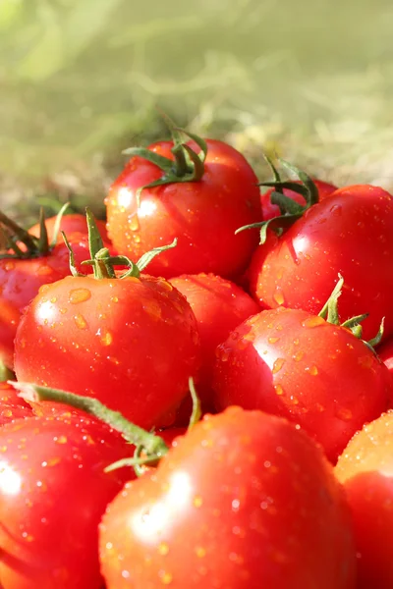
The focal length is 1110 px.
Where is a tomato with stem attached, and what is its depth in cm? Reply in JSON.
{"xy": [111, 339], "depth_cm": 39.0}
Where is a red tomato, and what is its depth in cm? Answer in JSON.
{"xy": [232, 513], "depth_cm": 30.4}
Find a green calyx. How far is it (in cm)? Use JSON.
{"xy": [114, 420], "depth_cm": 32.9}
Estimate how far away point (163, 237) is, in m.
0.483
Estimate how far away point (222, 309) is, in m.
0.461
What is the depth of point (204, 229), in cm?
48.4
